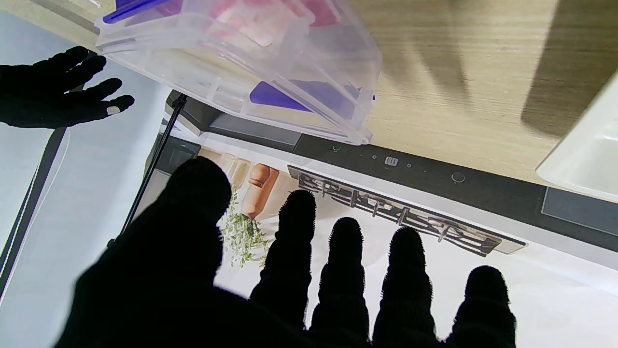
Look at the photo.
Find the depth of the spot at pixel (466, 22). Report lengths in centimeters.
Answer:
approx. 15 cm
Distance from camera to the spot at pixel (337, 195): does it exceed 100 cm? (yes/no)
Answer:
no
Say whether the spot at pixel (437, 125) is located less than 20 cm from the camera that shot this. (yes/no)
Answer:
no
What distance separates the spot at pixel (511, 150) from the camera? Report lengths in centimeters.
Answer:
approx. 31 cm
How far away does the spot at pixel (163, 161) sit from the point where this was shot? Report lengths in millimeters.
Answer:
approx. 1062 mm
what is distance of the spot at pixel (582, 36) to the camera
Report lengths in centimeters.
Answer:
approx. 13 cm
